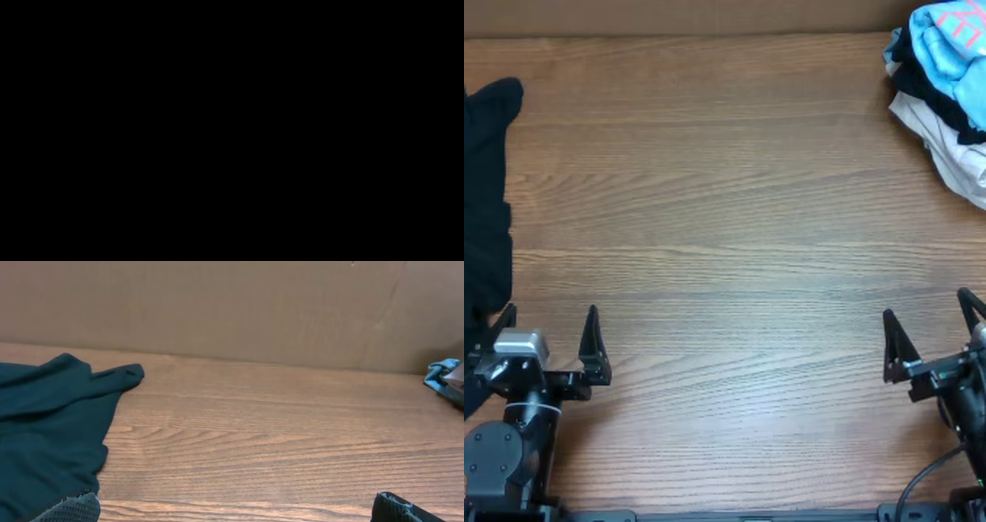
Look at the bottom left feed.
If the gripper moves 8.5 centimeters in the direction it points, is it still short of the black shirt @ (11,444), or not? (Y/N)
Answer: Y.
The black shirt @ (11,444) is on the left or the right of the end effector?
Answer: Confirmed: left.
